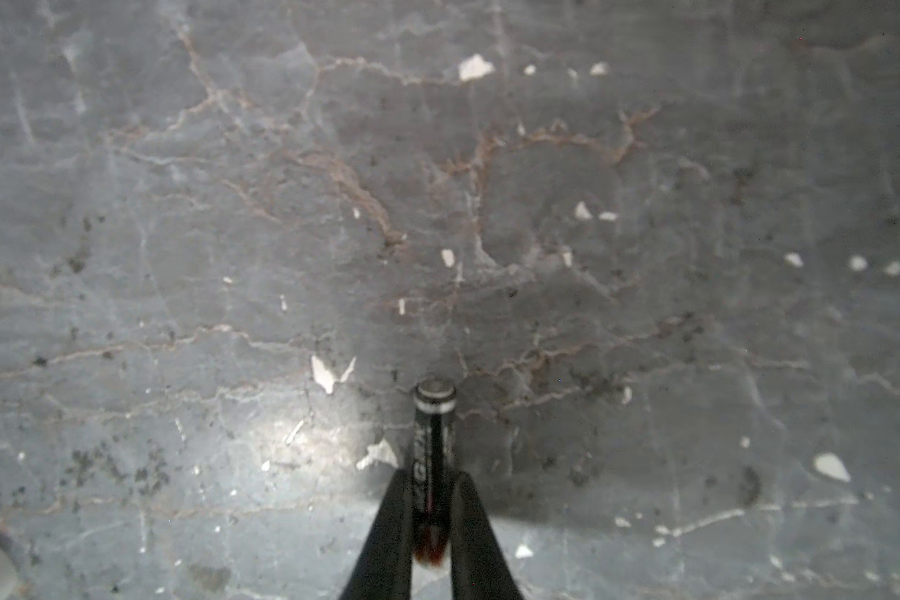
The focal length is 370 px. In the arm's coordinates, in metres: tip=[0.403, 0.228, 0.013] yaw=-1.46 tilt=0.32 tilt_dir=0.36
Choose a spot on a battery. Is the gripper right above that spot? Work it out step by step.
Battery: pixel (432, 467)
Spot straight below the gripper: (430, 488)
Offset right in the picture ≈ 0.001 m
Offset up in the picture ≈ 0.007 m
Picture right, in the arm's axes = (cos(yaw), sin(yaw)) = (cos(-1.46), sin(-1.46)) = (0.111, -0.994)
Picture up, in the arm's axes = (-sin(yaw), cos(yaw)) = (0.994, 0.111)
Move = offset right × picture right + offset up × picture up = 0.001 × (0.111, -0.994) + 0.007 × (0.994, 0.111) = (0.007, 0.000) m
New position = tip + move = (0.403, 0.228) + (0.007, 0.000) = (0.410, 0.228) m
Length of the move = √(0.007² + 0.000²) = 0.007 m
Lined up (within 0.02 m)? 0.007 < 0.02, so yes
